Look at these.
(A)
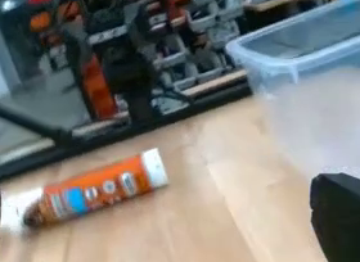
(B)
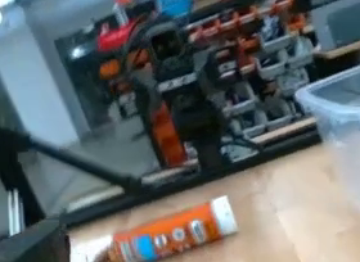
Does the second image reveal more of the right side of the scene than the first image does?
no
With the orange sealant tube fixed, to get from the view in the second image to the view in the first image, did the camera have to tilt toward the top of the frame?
no
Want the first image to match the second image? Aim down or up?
up
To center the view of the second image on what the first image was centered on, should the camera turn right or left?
right
